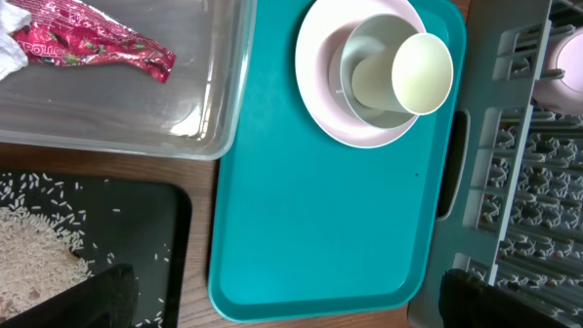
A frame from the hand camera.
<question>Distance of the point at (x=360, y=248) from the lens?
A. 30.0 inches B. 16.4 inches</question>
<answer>B</answer>
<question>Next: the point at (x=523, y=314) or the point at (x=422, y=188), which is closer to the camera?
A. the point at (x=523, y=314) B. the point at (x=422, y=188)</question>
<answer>A</answer>
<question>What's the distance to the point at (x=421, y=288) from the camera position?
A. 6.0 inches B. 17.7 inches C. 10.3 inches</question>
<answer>B</answer>
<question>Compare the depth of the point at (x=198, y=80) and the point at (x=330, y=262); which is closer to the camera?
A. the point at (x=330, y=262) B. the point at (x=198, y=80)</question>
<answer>B</answer>
